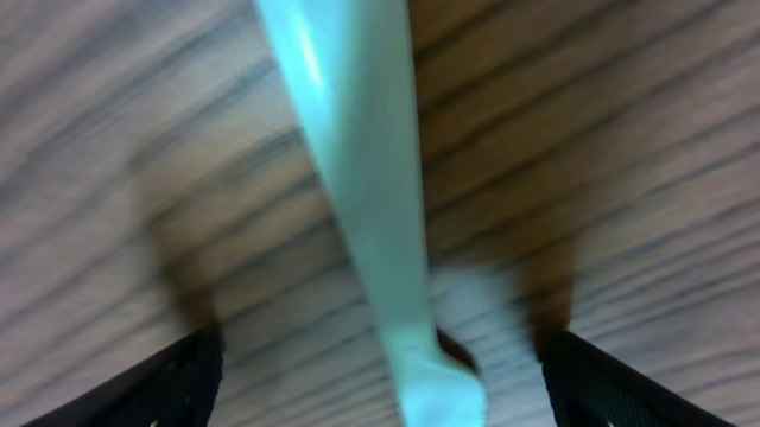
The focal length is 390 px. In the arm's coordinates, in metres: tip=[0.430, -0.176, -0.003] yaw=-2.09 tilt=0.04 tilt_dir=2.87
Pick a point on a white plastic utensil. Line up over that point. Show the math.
White plastic utensil: at (339, 39)
Going straight down, the gripper lands at: (375, 347)
Gap right in the image: about -0.007 m
Gap up in the image: about 0.071 m
Image right, in the arm's axes = (cos(yaw), sin(yaw)) = (cos(-2.09), sin(-2.09)) = (-0.496, -0.868)
Image up, in the arm's axes = (-sin(yaw), cos(yaw)) = (0.868, -0.496)
Move = gap right * image right + gap up * image up = -0.007 * (-0.496, -0.868) + 0.071 * (0.868, -0.496) = (0.065, -0.029) m
New position = tip + move = (0.430, -0.176) + (0.065, -0.029) = (0.495, -0.205) m
Length of the move = sqrt(0.065^2 + (-0.029)^2) = 0.071 m
Lined up before the move (within 0.02 m)? 0.071 >= 0.02, so no
